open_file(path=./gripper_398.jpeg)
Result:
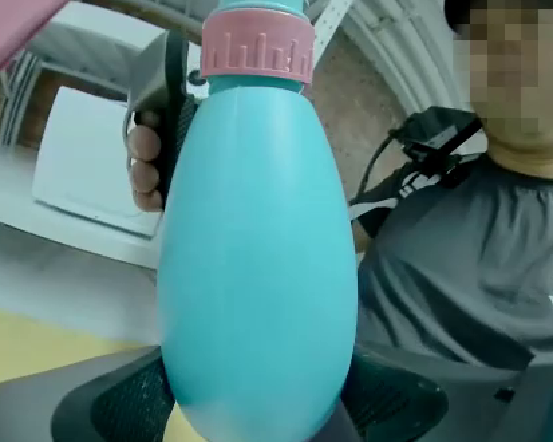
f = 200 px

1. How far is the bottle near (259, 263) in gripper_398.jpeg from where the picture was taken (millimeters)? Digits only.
45
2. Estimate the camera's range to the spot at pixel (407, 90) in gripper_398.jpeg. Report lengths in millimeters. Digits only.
1370
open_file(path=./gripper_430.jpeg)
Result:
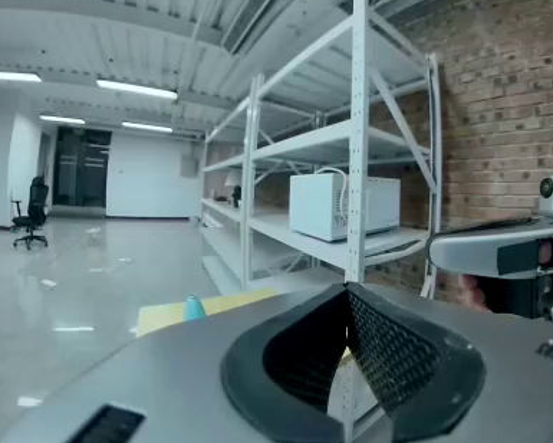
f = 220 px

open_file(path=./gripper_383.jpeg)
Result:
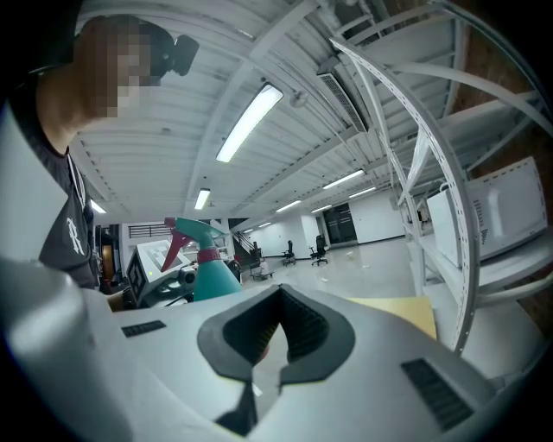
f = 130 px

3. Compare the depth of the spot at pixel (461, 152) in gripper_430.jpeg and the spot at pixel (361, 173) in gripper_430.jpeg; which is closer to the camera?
spot at pixel (361, 173) in gripper_430.jpeg
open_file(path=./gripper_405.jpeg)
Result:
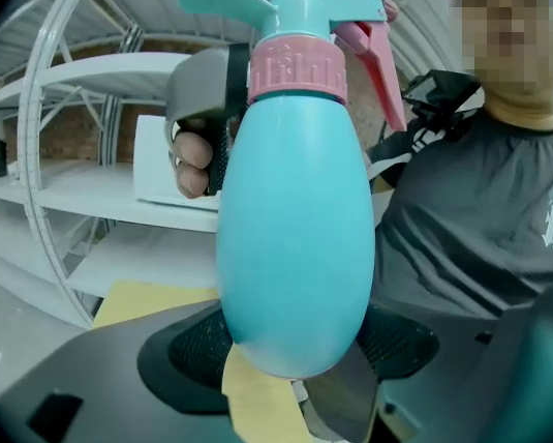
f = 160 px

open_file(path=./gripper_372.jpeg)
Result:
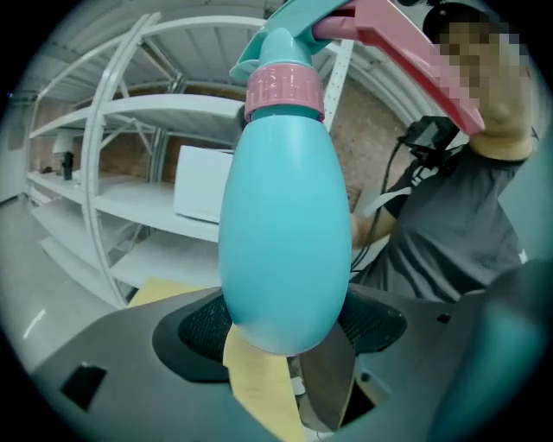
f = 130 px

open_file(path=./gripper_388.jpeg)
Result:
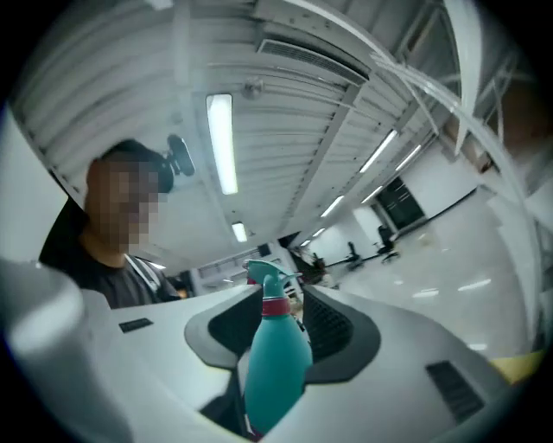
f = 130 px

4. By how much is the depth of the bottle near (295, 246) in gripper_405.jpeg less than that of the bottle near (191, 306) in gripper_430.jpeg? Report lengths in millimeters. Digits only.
705
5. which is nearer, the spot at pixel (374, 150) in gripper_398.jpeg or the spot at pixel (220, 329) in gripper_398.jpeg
spot at pixel (220, 329) in gripper_398.jpeg
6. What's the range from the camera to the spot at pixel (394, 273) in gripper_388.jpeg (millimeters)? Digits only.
2502
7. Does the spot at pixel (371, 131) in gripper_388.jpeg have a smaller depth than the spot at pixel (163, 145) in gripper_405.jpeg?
no
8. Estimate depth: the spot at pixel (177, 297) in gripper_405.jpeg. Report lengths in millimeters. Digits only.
482
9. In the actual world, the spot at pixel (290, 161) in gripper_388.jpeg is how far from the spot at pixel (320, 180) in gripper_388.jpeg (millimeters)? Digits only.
1280
